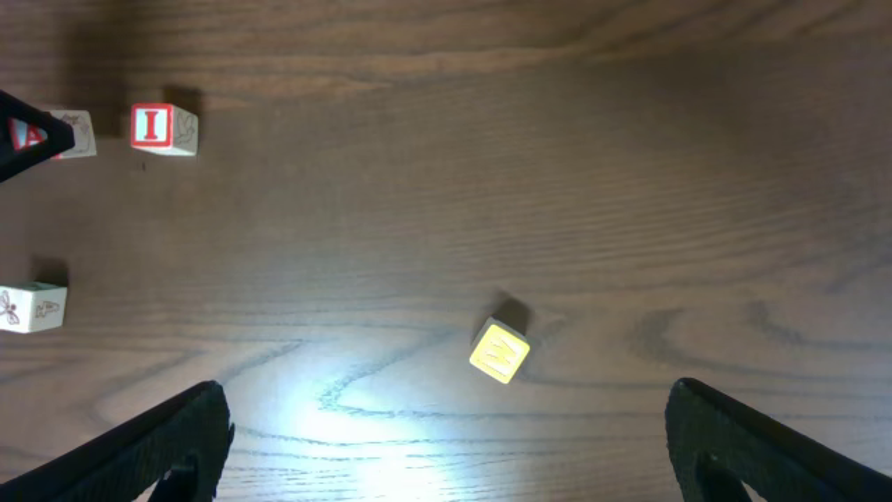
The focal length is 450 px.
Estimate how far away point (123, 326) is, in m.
0.34
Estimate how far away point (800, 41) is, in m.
0.31
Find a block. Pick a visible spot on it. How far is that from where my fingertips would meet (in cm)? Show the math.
Where the fingertips would meet: pixel (440, 415), depth ≈ 9.5 cm
Block: pixel (162, 123), depth ≈ 30.7 cm
Forward = object depth - fingertip depth = 30.7 - 9.5 = 21.2 cm
Right of the fingertips ≈ -19.1 cm
Down from the fingertips ≈ -12.1 cm
Straight-line distance = sqrt(forward^2 + right^2 + down^2) = sqrt(21.2^2 + (-19.1)^2 + (-12.1)^2) = 31.0 cm
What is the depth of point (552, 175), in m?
0.32
